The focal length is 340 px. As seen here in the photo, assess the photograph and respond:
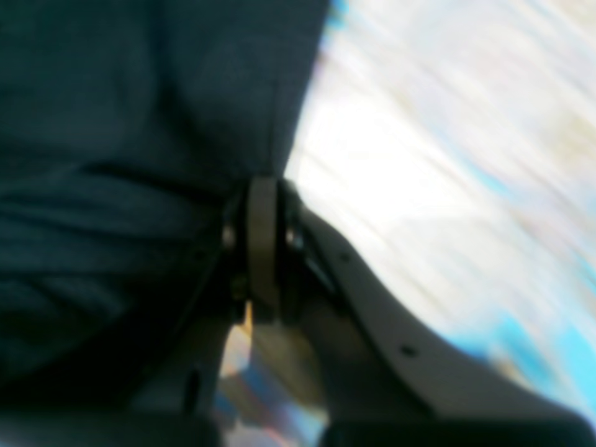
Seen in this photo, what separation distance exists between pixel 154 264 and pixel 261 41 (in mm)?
82

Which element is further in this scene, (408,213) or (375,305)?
(408,213)

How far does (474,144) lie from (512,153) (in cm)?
1.2

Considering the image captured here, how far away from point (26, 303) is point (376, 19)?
15.7 cm

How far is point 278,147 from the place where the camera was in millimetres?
112

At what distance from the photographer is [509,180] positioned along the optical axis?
113 mm

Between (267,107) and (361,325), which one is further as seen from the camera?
(267,107)

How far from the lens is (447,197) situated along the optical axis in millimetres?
115

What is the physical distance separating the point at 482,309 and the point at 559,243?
0.102 ft

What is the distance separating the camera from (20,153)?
11.1cm

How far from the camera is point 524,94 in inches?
4.39

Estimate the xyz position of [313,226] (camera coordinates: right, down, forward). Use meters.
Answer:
(0.004, 0.001, 0.092)

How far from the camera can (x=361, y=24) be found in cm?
11.4

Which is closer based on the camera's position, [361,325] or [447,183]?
[361,325]

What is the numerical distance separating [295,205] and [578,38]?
0.331 ft

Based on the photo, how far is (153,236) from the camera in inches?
4.44

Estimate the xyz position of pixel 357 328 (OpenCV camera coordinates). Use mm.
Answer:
(11, 19, 63)

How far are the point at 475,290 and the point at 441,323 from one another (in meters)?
0.015

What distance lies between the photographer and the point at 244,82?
0.363ft

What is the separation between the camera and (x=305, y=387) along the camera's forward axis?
0.391ft

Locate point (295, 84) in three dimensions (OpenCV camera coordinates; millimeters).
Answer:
(-1, -46, 111)
